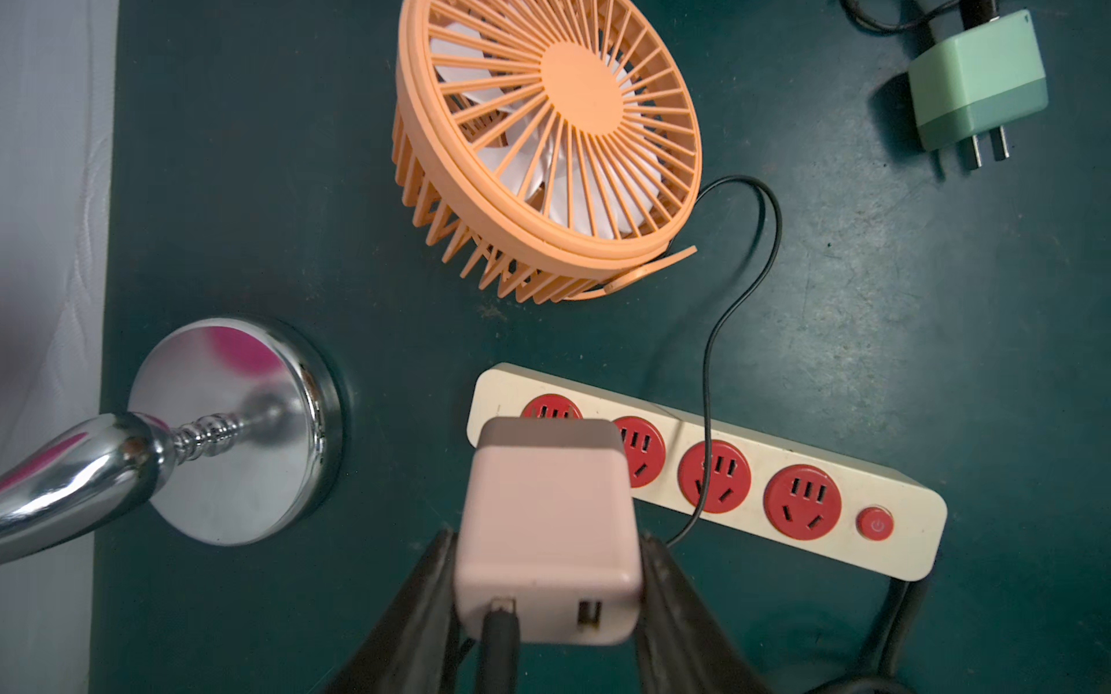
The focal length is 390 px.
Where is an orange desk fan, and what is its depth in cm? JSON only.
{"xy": [550, 148], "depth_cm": 14.1}
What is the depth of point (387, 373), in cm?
26.0
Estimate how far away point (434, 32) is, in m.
0.126
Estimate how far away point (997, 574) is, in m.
0.216
